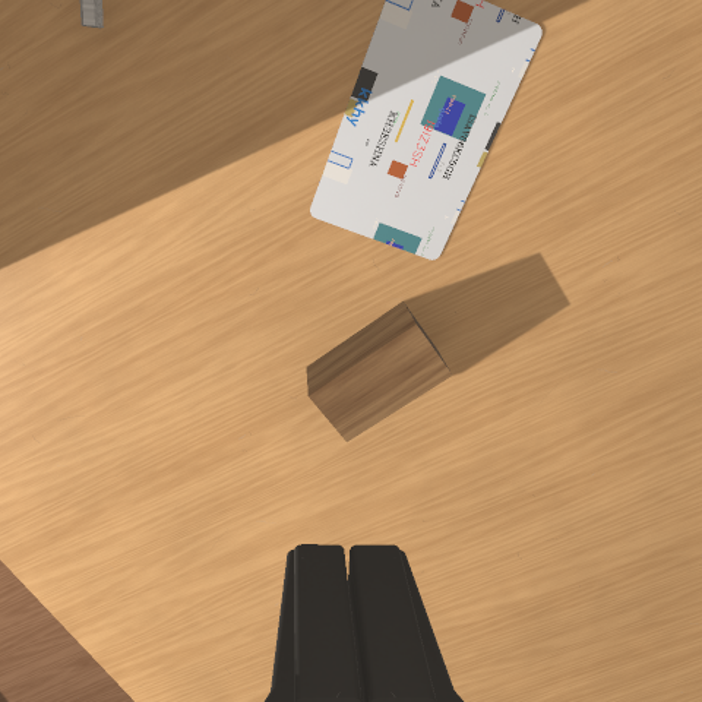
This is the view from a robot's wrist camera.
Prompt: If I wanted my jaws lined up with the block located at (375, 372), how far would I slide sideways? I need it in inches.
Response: 0.8 in right, roughly.

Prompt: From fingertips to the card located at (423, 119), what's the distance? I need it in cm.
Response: It's 16.4 cm.

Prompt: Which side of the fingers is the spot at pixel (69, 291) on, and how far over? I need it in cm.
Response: My estimate is 9.9 cm left.

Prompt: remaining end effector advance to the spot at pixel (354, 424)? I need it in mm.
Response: 117 mm in the pointing direction.

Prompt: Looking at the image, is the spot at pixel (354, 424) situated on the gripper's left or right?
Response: For the spot at pixel (354, 424), it's right.

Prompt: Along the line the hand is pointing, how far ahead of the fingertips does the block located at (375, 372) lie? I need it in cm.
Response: Around 11.6 cm forward.

